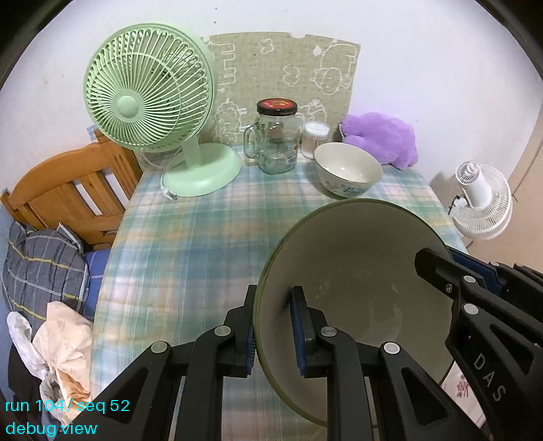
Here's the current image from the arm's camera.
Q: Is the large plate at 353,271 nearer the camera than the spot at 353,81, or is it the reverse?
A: large plate at 353,271
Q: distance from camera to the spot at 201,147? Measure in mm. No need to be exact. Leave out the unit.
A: 432
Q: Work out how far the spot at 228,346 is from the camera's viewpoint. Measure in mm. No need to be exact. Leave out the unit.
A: 72
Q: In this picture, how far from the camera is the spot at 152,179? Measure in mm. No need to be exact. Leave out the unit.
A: 400
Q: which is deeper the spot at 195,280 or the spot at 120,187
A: spot at 120,187
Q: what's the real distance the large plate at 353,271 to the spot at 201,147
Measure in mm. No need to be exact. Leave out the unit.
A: 437
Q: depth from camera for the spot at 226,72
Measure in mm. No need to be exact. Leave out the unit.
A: 326
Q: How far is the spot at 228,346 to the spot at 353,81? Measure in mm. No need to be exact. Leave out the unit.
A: 526
